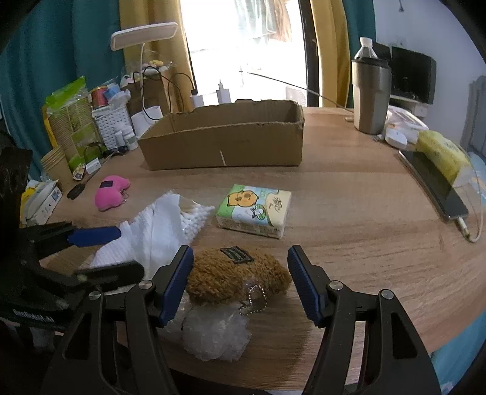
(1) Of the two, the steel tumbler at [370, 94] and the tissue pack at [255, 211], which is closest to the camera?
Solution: tissue pack
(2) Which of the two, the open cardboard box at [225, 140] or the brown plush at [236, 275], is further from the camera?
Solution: open cardboard box
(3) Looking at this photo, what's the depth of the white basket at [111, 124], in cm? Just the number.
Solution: 40.4
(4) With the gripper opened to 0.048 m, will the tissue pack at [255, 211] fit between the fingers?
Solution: no
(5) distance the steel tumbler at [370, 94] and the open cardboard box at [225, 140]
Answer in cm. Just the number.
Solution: 30.1
